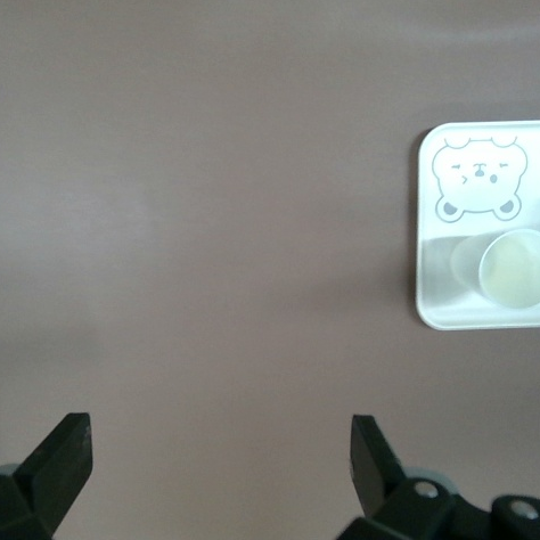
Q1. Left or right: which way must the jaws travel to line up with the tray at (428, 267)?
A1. Right

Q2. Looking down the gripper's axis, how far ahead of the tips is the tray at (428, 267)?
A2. Approximately 32.8 centimeters

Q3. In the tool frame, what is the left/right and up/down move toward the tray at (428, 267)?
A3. 20.9 centimeters to the right; 3.9 centimeters up

